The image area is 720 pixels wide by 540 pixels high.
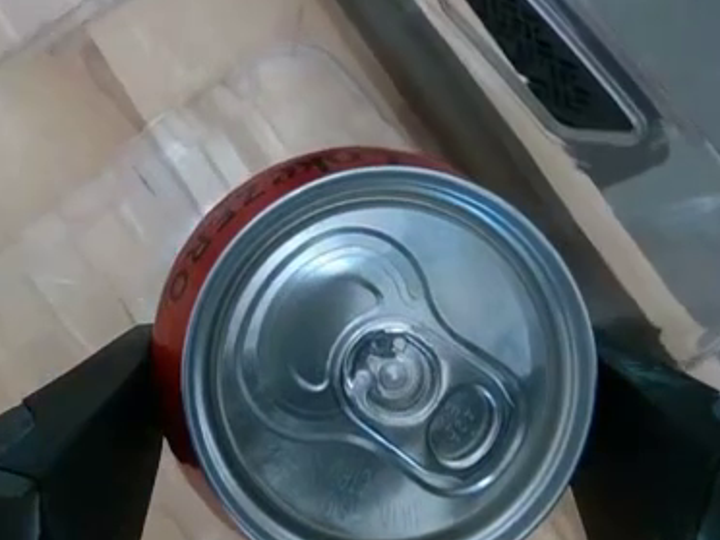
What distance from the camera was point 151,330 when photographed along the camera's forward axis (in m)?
0.095

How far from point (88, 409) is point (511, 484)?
56mm

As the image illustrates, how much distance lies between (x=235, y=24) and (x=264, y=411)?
20.7 cm

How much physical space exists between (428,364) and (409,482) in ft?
0.053

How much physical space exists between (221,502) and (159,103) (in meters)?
0.196

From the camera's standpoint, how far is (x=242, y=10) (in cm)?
25.0

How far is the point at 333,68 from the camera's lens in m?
0.254

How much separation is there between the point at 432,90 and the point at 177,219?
11.1cm

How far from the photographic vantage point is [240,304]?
0.083m

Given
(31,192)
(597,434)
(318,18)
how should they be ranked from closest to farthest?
(597,434) < (31,192) < (318,18)

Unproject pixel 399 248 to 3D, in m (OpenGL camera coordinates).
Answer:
(0.005, 0.003, -0.088)

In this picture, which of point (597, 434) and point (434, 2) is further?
point (434, 2)

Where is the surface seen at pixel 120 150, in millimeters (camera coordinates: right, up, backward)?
(-94, 47, -236)

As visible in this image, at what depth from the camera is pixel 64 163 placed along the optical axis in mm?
232

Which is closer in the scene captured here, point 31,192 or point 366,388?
point 366,388

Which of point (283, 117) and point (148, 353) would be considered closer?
point (148, 353)

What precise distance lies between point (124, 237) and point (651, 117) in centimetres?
17.8

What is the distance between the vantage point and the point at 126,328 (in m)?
0.230

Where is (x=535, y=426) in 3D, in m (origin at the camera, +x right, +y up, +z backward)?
(0.023, -0.021, -0.089)

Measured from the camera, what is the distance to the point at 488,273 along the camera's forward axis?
8.9 centimetres

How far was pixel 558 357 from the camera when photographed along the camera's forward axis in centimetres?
8.9

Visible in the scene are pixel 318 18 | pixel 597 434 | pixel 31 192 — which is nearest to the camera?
pixel 597 434

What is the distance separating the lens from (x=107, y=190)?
0.766 feet
